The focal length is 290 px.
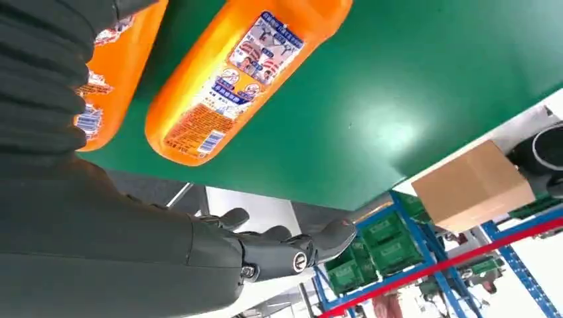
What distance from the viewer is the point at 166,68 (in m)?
0.294

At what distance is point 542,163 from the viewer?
59.6cm

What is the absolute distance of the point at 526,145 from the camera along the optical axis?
0.623 meters

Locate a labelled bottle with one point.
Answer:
[234, 74]

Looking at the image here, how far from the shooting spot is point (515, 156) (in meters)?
0.652

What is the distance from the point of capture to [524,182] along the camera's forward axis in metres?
0.558

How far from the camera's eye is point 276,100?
1.204 ft
